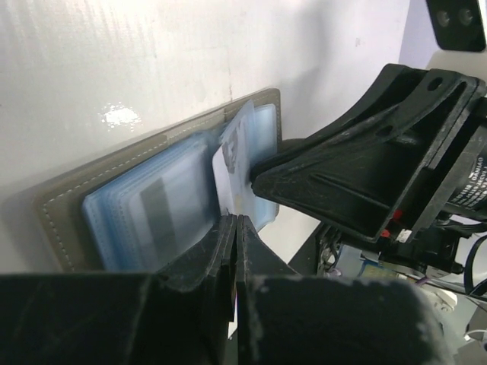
### From the wrist camera view, is the card holder @ <58, 203> on the gripper's left side?
Yes.

